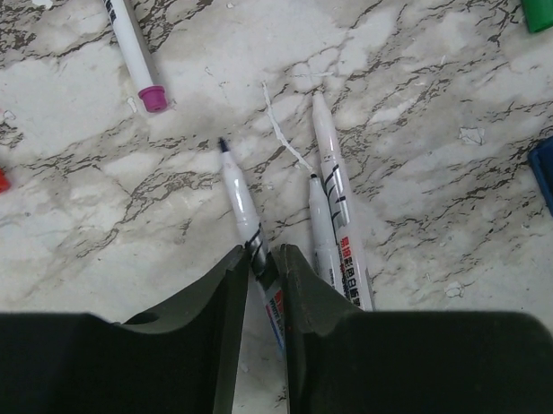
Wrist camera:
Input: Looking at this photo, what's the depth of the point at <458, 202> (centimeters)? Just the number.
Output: 15.3
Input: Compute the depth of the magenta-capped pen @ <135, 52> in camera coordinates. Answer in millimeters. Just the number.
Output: 140
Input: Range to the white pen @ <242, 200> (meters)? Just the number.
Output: 0.147
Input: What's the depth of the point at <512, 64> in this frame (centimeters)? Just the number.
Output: 15.1
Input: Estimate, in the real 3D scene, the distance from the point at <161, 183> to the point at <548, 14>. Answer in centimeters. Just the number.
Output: 17.4
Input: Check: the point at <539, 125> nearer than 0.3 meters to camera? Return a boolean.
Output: True
